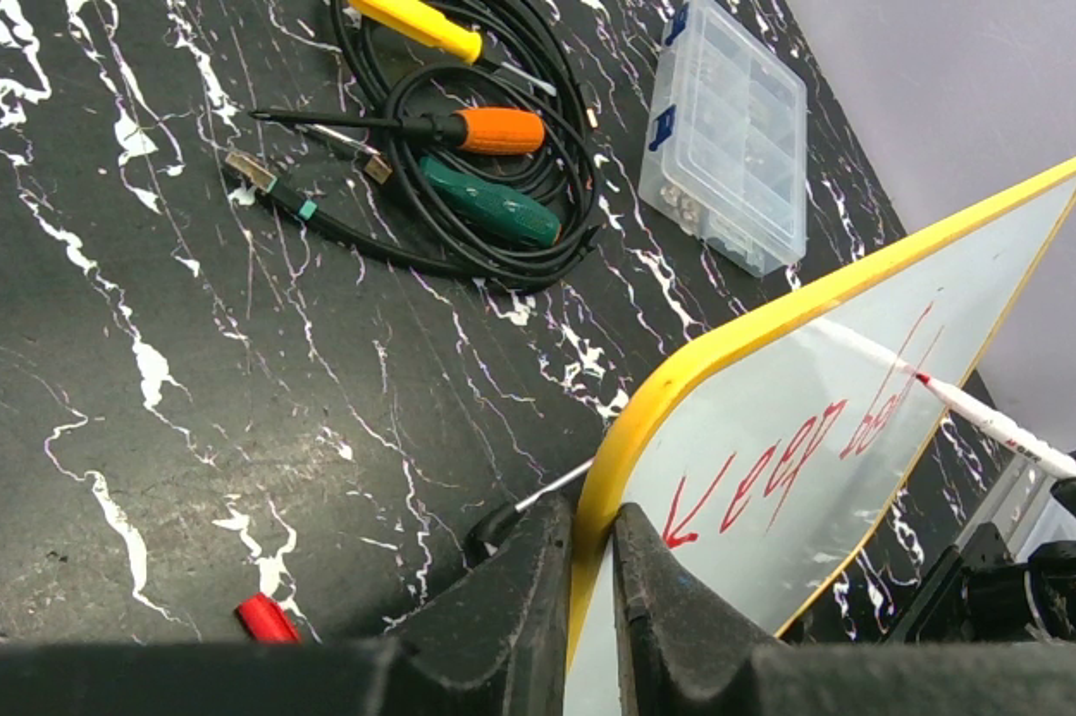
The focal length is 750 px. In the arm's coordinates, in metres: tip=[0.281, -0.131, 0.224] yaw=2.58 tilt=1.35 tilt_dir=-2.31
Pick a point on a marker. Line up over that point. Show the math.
Marker: at (997, 425)
Going straight down, the gripper lands at: (589, 509)
Gap right in the picture ≈ 0.209 m
Gap up in the picture ≈ 0.075 m
Picture right, in the arm's axes = (cos(yaw), sin(yaw)) = (cos(2.58), sin(2.58)) = (-0.846, 0.533)
Picture up, in the arm's axes = (-sin(yaw), cos(yaw)) = (-0.533, -0.846)
Move = gap right · picture right + gap up · picture up = 0.209 · (-0.846, 0.533) + 0.075 · (-0.533, -0.846) = (-0.217, 0.048) m
Target = tip + move = (0.281, -0.131) + (-0.217, 0.048) = (0.064, -0.083) m
Distance to move = √((-0.217)² + 0.048²) = 0.222 m
Lined up to begin with (within 0.02 m)? 0.222 ≥ 0.02, so no
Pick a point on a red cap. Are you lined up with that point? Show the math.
Red cap: at (257, 606)
Going straight down, the gripper lands at: (589, 509)
Gap right in the picture ≈ -0.011 m
Gap up in the picture ≈ 0.006 m (as if seen from straight overhead; perspective puts the point's pixel below the landing spot)
Picture right, in the arm's axes = (cos(yaw), sin(yaw)) = (cos(2.58), sin(2.58)) = (-0.846, 0.533)
Picture up, in the arm's axes = (-sin(yaw), cos(yaw)) = (-0.533, -0.846)
Move = gap right · picture right + gap up · picture up = -0.011 · (-0.846, 0.533) + 0.006 · (-0.533, -0.846) = (0.006, -0.011) m
Target = tip + move = (0.281, -0.131) + (0.006, -0.011) = (0.287, -0.142) m
Distance to move = √(0.006² + (-0.011)²) = 0.013 m
Lined up (within 0.02 m)? 0.013 < 0.02, so yes
